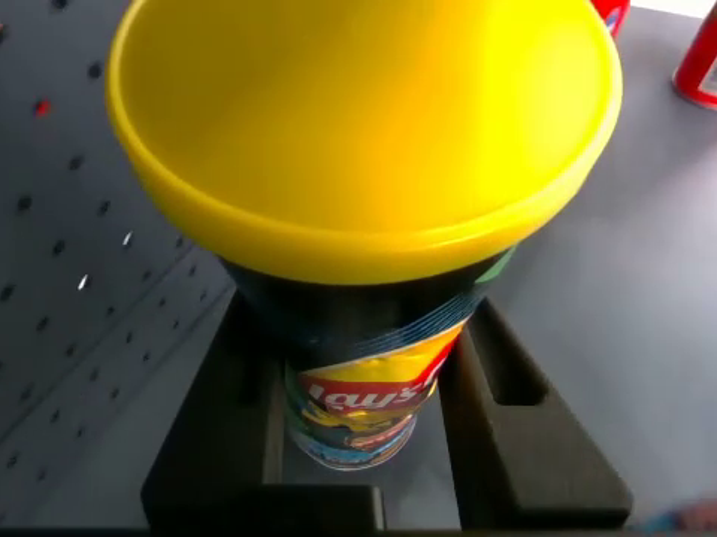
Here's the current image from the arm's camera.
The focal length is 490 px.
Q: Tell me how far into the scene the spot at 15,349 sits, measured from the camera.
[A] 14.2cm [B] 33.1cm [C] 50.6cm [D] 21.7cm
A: [D] 21.7cm
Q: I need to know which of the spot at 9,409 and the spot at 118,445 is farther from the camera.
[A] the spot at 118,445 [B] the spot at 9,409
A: [A] the spot at 118,445
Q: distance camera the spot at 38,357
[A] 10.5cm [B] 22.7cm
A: [B] 22.7cm
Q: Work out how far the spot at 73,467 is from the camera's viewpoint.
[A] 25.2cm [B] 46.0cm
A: [A] 25.2cm
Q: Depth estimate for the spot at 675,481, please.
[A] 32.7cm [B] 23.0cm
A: [B] 23.0cm
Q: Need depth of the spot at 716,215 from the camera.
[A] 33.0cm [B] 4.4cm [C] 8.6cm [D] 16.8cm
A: [A] 33.0cm
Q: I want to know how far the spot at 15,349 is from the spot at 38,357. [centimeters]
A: 1.2cm
